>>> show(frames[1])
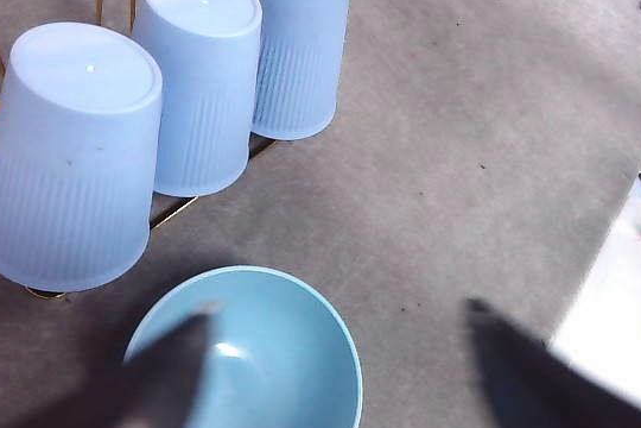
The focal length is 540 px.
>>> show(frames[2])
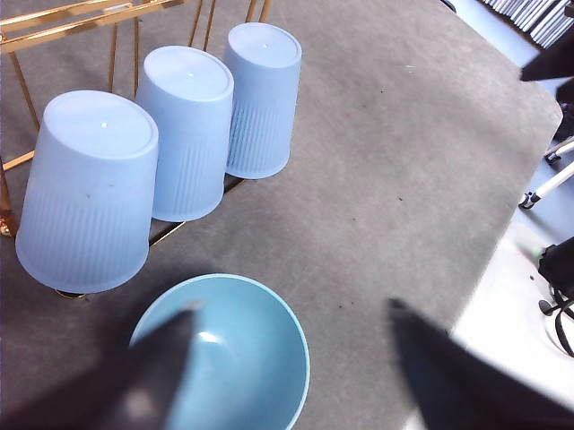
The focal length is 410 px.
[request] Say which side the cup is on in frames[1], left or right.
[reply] left
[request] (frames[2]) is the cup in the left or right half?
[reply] left
